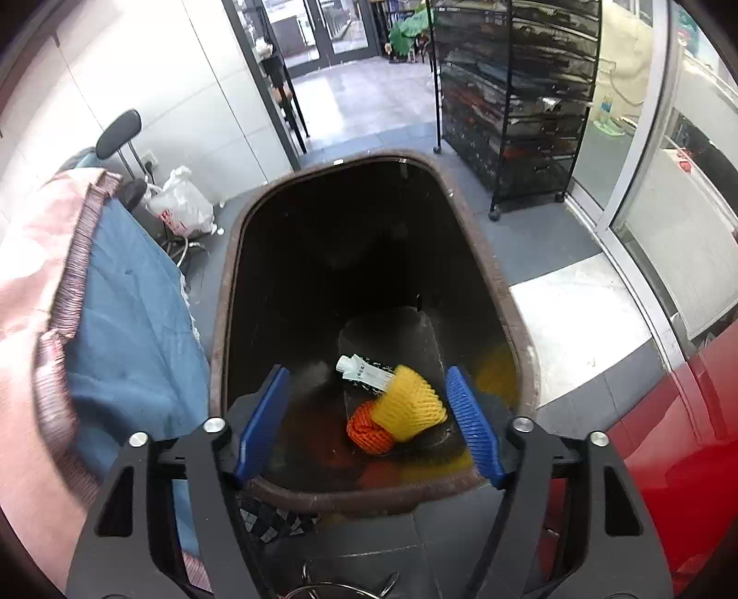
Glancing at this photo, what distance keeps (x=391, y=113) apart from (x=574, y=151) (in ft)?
4.74

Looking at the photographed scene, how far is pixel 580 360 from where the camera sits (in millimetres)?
587

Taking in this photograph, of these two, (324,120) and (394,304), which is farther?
(324,120)

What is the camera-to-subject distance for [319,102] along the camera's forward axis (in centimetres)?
212.5

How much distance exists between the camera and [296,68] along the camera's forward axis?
2.90m

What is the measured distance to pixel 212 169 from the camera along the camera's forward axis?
1068mm

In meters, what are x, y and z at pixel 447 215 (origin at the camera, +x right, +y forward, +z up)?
(0.065, 0.228, 0.071)

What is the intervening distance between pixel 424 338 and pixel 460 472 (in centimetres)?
36.2

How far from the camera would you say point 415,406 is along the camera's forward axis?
33.5 cm

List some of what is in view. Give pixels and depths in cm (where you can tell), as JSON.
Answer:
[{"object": "yellow foam fruit net", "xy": [407, 408]}, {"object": "orange foam net", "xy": [366, 431]}, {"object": "white-capped printed pouch", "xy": [364, 370], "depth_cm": 41.7}]

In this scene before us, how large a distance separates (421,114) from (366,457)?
2.00m

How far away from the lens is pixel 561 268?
0.73 meters

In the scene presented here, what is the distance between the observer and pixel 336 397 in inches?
16.66

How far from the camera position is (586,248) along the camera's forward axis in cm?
74.1

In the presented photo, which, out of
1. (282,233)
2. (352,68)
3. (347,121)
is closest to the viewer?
(282,233)

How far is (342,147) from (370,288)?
1.12 meters

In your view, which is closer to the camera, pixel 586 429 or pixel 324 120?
pixel 586 429

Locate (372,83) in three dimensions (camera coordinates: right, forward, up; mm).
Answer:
(18, 2217, 2128)
